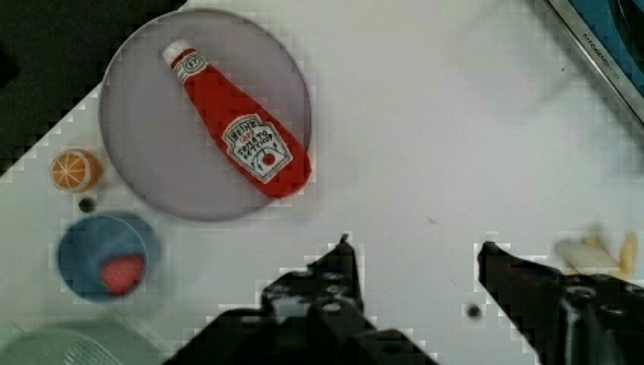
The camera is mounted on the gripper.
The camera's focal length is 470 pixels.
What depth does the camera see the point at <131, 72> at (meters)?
0.531
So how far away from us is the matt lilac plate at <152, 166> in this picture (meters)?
0.541
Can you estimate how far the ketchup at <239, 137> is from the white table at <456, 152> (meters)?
0.259
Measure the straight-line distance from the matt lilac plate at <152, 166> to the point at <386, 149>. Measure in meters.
0.273
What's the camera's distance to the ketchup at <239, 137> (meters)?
0.495
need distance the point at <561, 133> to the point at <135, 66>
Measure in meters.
0.503
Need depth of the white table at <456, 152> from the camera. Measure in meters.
0.565
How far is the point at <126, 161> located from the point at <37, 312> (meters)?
0.205
